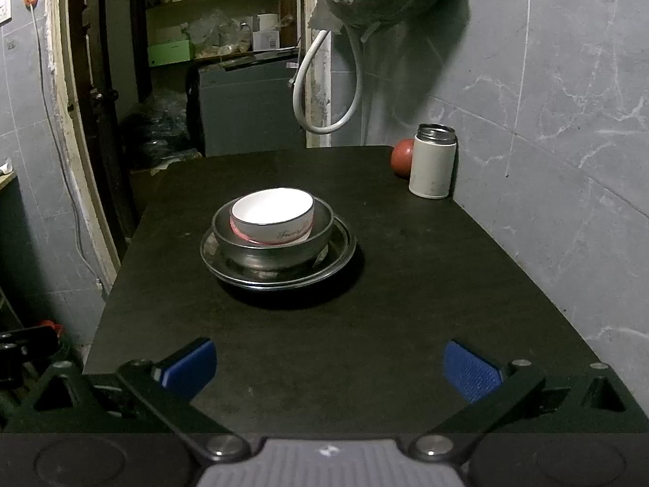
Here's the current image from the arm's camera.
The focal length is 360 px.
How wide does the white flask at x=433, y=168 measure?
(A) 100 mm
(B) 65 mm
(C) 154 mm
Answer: B
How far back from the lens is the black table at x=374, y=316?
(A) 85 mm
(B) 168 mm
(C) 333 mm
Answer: C
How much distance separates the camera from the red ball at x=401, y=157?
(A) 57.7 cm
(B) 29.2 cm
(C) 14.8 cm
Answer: A
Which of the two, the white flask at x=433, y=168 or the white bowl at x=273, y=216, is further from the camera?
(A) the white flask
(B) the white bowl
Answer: A
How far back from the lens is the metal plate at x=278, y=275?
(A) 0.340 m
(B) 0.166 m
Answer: A
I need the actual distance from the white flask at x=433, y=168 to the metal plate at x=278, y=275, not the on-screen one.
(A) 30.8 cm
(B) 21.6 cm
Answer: A
